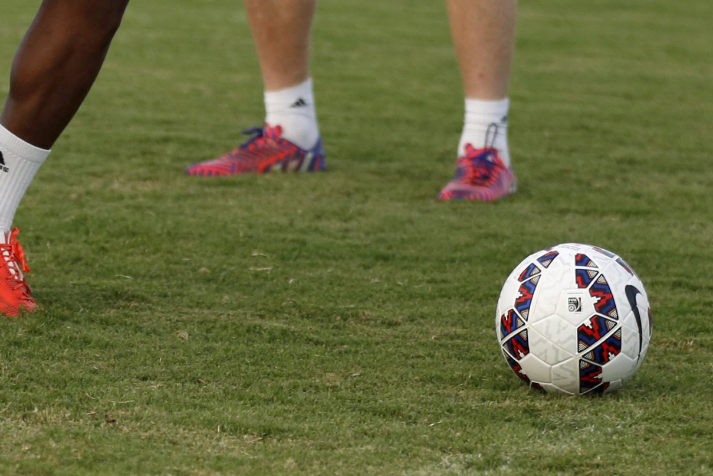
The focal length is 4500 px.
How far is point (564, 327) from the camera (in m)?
8.398
